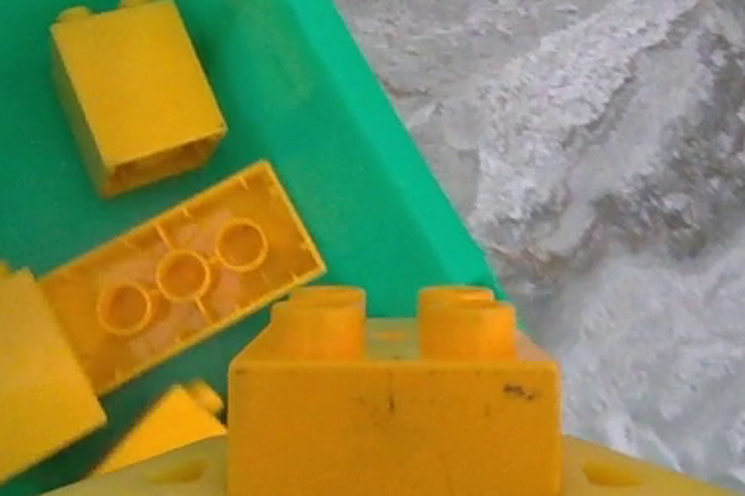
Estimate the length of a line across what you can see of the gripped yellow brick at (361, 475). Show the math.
True size ≈ 3.1 cm
Endpoints: (229, 475), (561, 475)
Size in the image = 561 − 229 = 332 px
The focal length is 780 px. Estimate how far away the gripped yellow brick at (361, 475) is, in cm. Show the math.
Depth = focal length × true size ÷ size in the image = 780 × 3.1 ÷ 332 = 7.3 cm
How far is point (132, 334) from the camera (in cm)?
19.0
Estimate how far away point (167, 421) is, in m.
0.174
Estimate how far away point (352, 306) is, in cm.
8.1
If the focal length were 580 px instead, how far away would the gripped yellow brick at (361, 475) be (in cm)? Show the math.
Depth = focal length × true size ÷ size in the image = 580 × 3.1 ÷ 332 = 5.4 cm
